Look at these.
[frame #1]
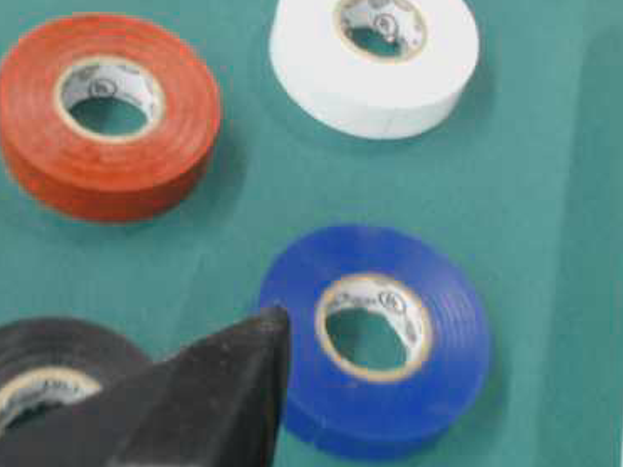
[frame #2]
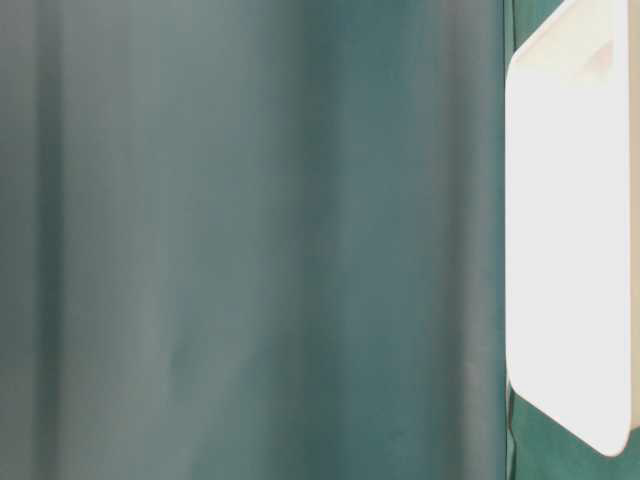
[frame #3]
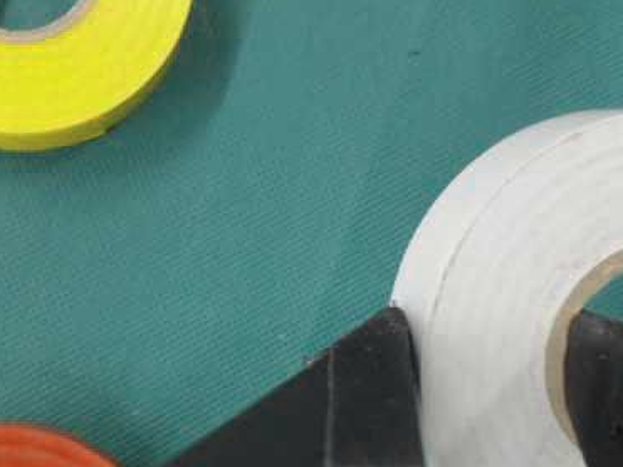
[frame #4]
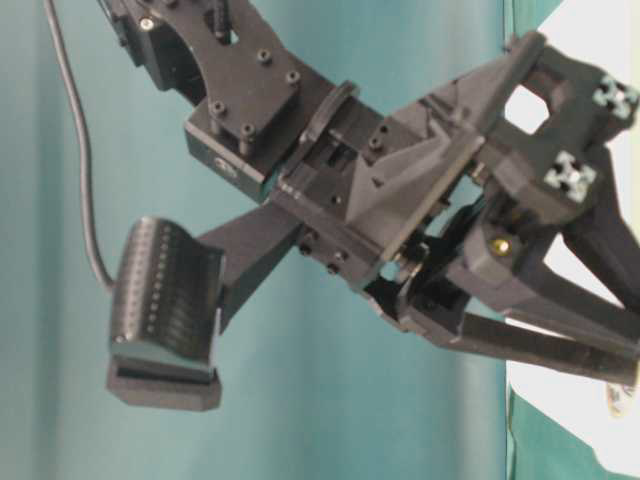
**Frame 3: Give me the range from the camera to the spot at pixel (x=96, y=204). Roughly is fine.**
Roughly 246mm.

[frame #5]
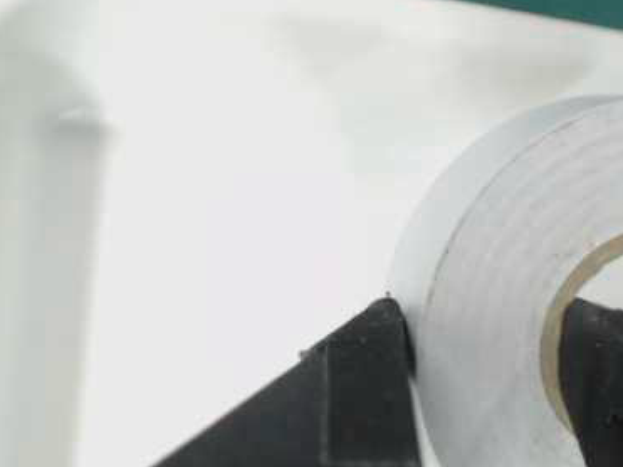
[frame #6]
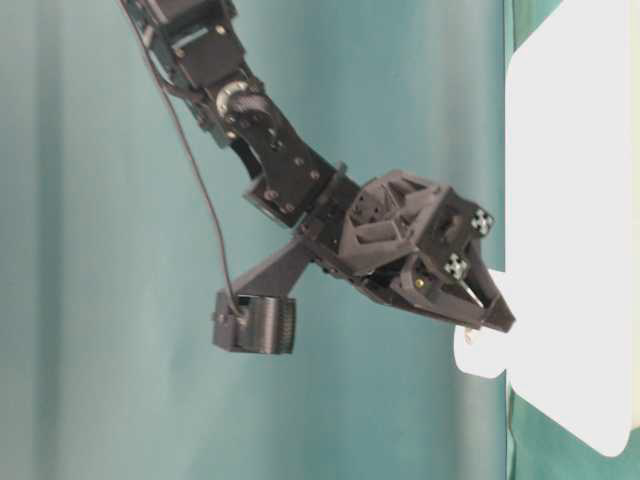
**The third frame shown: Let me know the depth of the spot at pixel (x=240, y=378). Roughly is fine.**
Depth: 247mm.

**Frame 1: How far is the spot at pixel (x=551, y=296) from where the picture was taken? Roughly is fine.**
Looks like 382mm.

